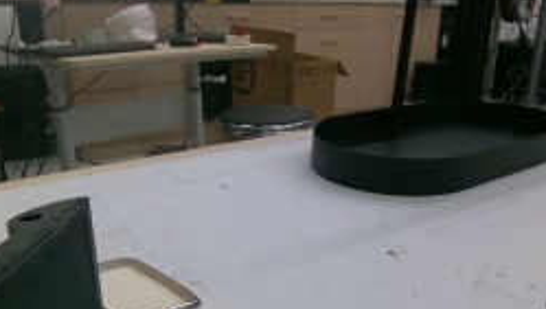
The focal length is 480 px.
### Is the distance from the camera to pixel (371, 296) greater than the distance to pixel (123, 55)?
No.

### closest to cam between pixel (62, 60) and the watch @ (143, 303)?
The watch @ (143, 303).

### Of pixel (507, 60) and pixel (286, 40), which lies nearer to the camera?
Pixel (286, 40).

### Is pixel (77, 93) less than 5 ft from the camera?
No.

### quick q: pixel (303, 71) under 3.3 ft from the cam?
No.

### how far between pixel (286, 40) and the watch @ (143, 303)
Approximately 7.0 ft.

